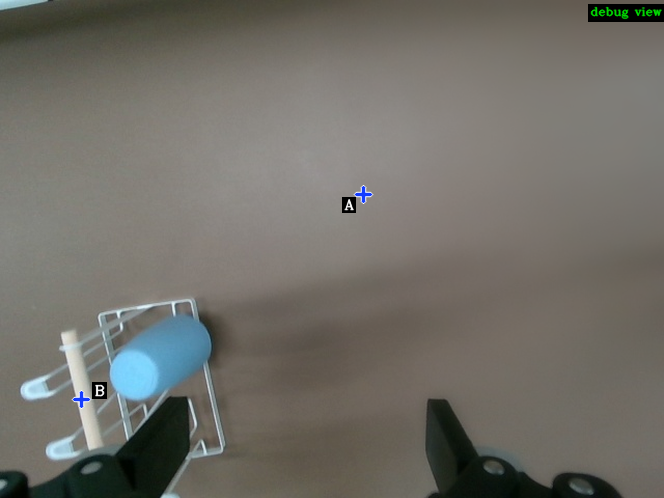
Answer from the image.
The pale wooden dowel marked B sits 410mm from the camera.
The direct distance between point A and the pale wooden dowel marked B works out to 401mm.
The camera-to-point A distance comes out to 545mm.
